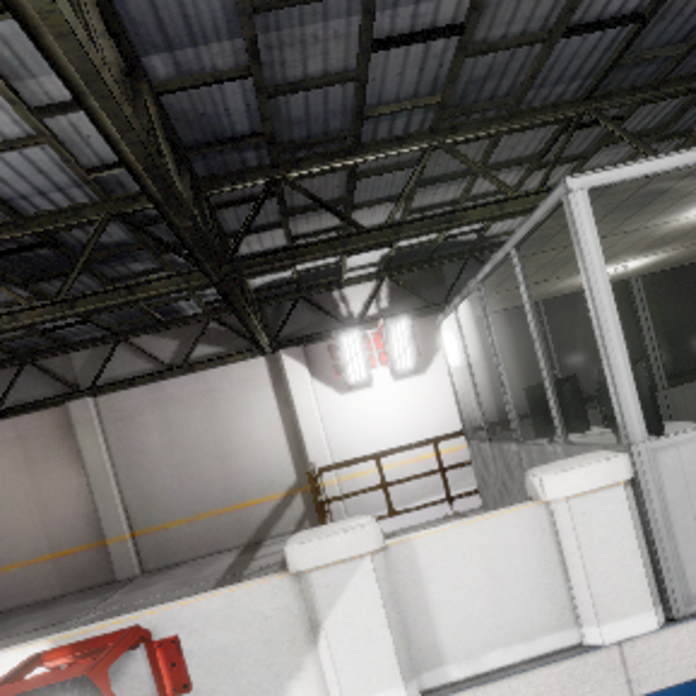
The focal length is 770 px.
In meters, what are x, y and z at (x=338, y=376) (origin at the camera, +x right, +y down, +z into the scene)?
(-0.14, 0.71, 16.68)

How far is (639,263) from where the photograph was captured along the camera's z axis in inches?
383

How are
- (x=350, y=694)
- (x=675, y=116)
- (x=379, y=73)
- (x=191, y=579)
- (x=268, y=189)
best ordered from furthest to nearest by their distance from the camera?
1. (x=191, y=579)
2. (x=675, y=116)
3. (x=268, y=189)
4. (x=379, y=73)
5. (x=350, y=694)

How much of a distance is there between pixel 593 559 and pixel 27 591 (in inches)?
568

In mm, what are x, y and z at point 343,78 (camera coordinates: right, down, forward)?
(4, -2418, 7509)

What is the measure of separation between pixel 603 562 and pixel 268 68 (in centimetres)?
503

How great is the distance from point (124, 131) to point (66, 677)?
10.1 feet

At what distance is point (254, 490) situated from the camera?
16.4m

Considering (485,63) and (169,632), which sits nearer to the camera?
(169,632)

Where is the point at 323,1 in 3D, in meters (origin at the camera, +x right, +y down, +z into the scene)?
(-0.14, -2.58, 6.31)

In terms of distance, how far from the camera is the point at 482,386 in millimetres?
16587

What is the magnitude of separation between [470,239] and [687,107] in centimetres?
596

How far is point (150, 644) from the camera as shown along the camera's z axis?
461 cm

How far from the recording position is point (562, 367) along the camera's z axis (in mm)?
16865

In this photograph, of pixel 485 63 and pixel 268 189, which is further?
pixel 268 189

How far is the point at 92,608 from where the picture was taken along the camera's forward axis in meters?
13.0

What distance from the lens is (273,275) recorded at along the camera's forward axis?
1502 cm

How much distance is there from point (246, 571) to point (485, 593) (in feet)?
27.0

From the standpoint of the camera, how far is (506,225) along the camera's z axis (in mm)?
15601

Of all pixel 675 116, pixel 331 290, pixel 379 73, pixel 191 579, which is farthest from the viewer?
pixel 331 290

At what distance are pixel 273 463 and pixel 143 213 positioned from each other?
7.72 m

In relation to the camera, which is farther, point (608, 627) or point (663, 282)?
point (663, 282)

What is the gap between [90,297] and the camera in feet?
29.9
